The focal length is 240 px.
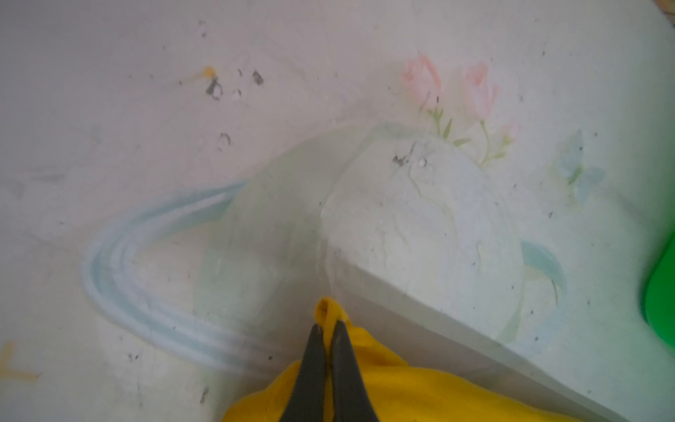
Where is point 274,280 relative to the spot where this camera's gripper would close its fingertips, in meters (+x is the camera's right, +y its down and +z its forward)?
(-0.026, -0.015, 0.024)

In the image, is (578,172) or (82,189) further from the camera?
(578,172)

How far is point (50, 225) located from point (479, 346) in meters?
0.23

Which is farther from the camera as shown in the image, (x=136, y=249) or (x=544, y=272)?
(x=544, y=272)

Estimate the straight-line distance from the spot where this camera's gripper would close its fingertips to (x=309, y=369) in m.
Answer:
0.03

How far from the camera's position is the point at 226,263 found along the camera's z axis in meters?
0.11

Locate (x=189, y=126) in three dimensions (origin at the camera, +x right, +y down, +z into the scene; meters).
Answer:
(-0.062, -0.032, 0.105)

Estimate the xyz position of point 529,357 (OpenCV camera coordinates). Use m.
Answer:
(0.137, 0.098, 0.161)

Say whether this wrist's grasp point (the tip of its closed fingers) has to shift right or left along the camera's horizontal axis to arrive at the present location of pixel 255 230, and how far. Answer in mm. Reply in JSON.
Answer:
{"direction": "left", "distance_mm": 35}

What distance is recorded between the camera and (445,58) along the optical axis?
13.1 cm

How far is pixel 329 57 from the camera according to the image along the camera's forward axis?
0.12m

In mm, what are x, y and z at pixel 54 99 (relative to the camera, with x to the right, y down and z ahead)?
(-109, -38, 93)

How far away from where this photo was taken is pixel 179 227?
10.7 cm

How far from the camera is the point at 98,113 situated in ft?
0.32

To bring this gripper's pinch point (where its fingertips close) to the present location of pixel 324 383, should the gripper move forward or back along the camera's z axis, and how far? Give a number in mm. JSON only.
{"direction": "back", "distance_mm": 27}

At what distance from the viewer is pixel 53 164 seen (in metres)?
0.10

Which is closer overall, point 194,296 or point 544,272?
point 194,296

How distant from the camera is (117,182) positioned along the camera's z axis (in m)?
0.10

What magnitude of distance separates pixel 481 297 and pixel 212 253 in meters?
0.16

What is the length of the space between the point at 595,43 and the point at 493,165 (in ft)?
0.35

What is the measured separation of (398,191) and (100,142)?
0.452ft

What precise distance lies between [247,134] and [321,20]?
63mm

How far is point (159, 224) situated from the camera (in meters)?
0.10

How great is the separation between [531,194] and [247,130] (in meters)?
0.17

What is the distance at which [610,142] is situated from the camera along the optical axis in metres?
0.17
